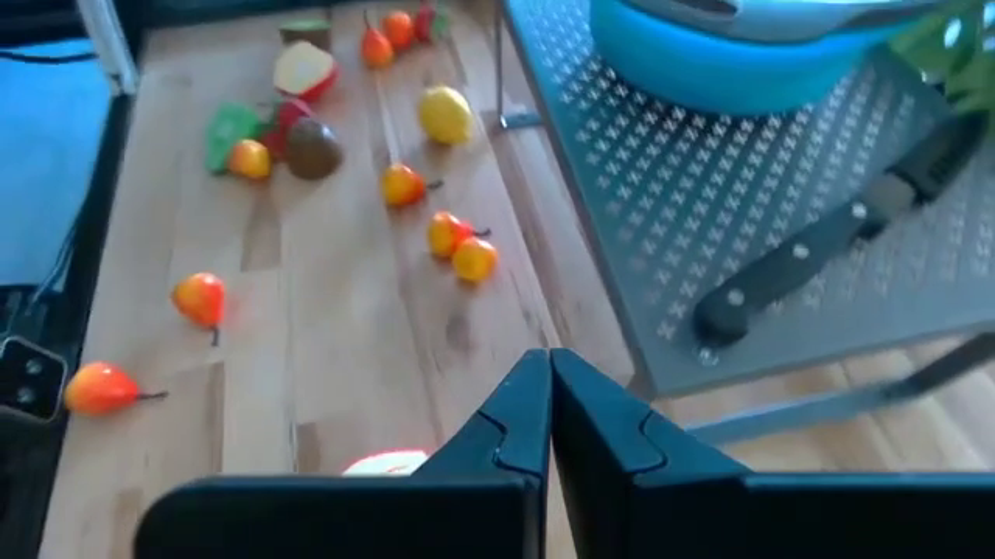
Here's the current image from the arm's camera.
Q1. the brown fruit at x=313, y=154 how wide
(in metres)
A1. Around 0.044 metres

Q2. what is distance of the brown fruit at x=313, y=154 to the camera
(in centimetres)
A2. Around 41.5 centimetres

